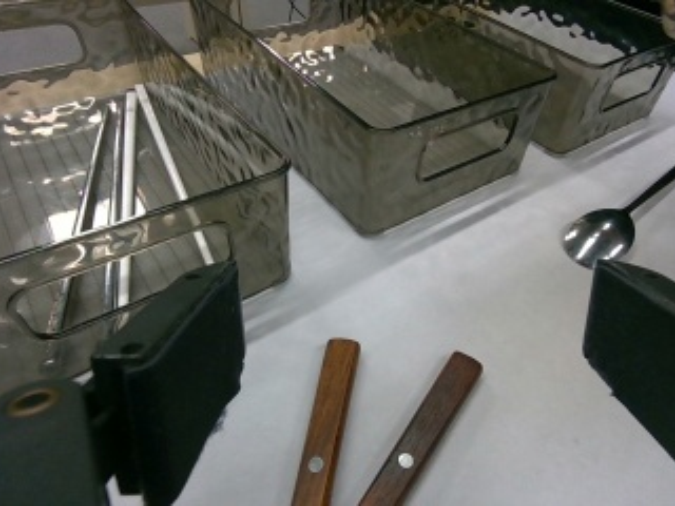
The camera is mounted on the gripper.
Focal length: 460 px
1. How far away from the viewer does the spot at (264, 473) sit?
approx. 18.9 centimeters
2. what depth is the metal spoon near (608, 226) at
approx. 28.2 centimeters
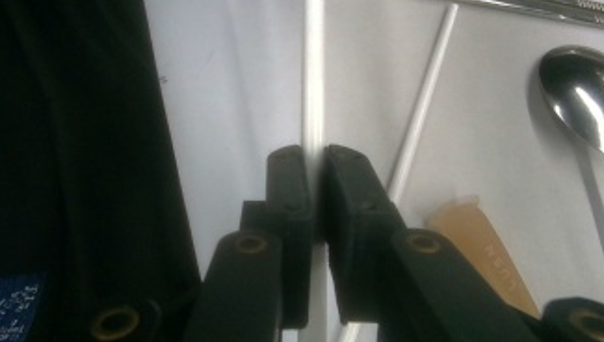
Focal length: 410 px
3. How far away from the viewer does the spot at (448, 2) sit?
approx. 17.4 centimeters
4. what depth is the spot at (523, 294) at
approx. 16.2 centimeters
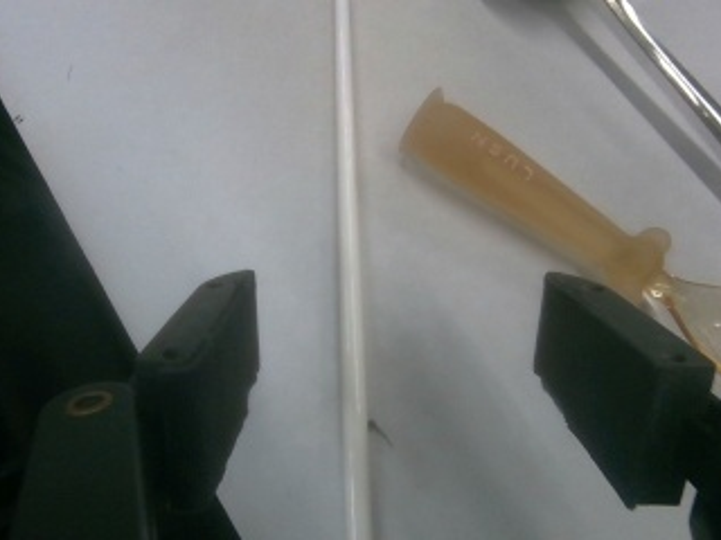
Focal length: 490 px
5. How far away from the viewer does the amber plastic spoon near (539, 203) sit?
approx. 13.4 centimeters
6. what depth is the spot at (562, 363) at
approx. 8.8 centimeters
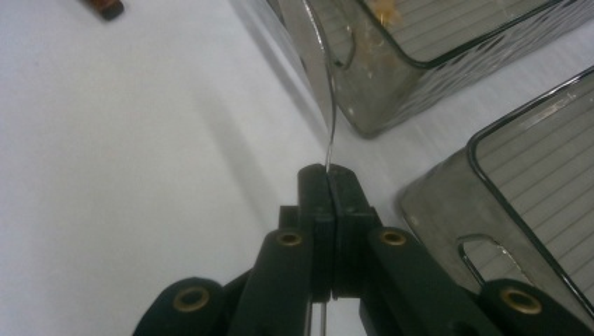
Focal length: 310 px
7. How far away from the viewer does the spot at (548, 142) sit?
approx. 20.3 centimeters
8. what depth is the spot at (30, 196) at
approx. 16.5 centimeters
